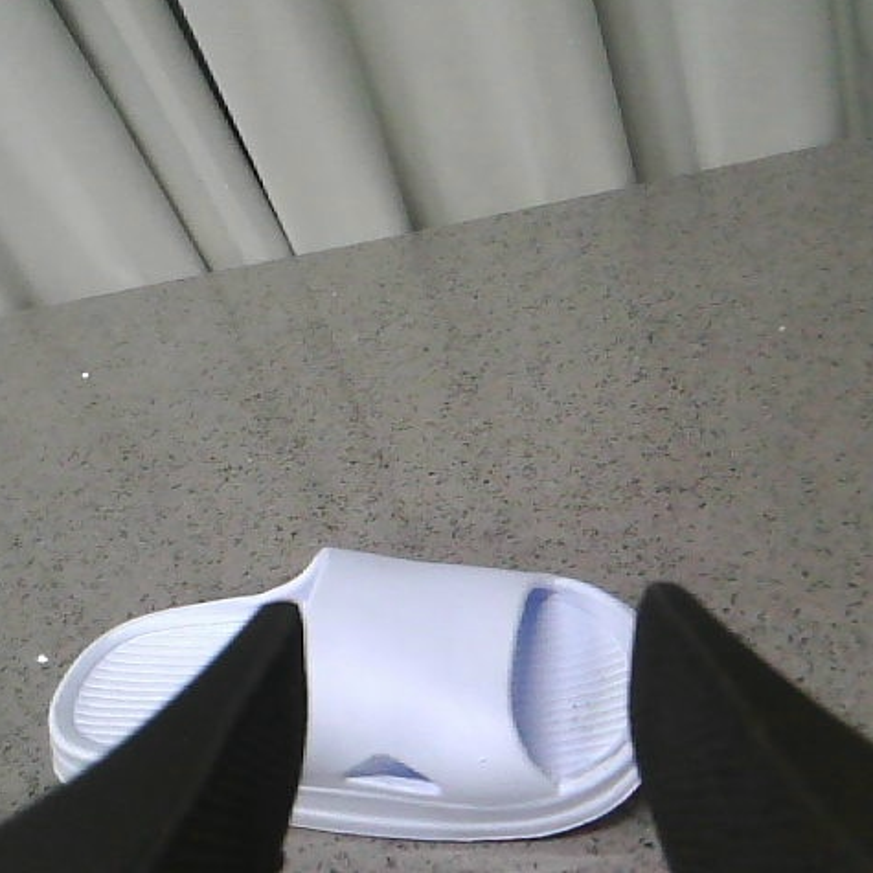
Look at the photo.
what is distance of the slipper seen at (469, 684) to the camera
Use cm. Answer in JSON. -> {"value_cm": 29.3}
